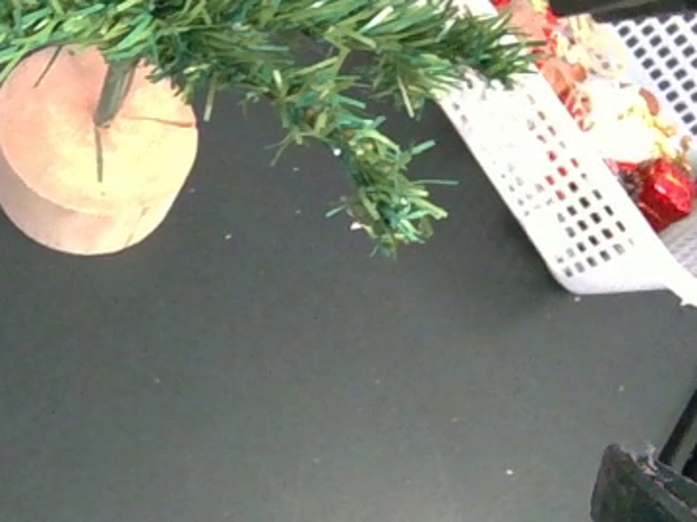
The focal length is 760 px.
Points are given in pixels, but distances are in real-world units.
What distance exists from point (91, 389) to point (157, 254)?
3.05 inches

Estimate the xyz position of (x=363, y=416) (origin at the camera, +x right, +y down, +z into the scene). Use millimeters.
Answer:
(7, 82, 407)

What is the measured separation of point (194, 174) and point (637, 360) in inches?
12.12

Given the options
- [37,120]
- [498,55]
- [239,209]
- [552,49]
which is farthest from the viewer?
[552,49]

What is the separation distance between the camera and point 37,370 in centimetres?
34.0

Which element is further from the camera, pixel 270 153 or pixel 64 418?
pixel 270 153

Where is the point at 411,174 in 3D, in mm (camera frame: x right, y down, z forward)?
(39, -55, 482)

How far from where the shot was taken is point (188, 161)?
0.360 metres

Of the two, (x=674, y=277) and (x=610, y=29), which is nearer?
(x=674, y=277)

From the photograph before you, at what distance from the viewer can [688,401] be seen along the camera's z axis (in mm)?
517

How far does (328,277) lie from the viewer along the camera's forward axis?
42.8 centimetres

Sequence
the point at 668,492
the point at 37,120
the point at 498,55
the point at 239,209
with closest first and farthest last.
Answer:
the point at 668,492 → the point at 498,55 → the point at 37,120 → the point at 239,209

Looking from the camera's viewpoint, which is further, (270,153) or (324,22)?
(270,153)

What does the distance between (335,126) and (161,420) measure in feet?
0.621

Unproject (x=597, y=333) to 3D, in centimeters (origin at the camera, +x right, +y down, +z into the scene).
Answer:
(15.8, 4.6, 50.2)

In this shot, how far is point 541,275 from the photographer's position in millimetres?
498

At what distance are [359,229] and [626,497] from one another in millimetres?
357

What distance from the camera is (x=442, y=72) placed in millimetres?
274

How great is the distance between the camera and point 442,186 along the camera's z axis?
490mm

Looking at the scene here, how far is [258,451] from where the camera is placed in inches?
14.73

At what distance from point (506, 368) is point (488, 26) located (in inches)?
10.21

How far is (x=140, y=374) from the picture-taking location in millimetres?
361

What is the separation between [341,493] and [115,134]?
0.685 ft
